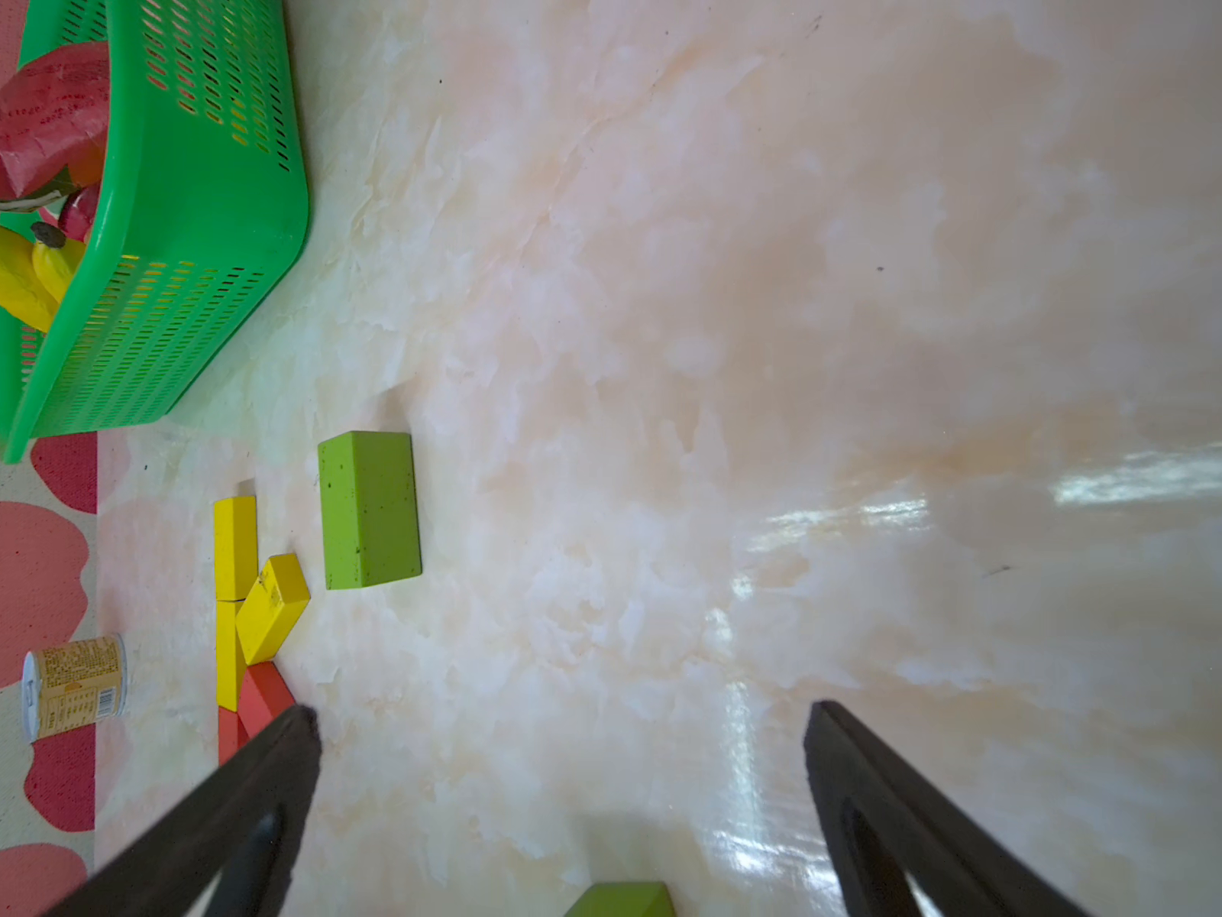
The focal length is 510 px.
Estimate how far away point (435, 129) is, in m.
0.24
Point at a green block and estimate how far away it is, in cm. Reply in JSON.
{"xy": [366, 463], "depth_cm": 21.9}
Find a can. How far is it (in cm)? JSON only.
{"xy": [75, 682], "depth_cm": 46.9}
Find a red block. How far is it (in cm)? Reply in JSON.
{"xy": [264, 701], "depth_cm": 28.9}
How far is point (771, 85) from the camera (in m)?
0.15
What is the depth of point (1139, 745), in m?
0.10
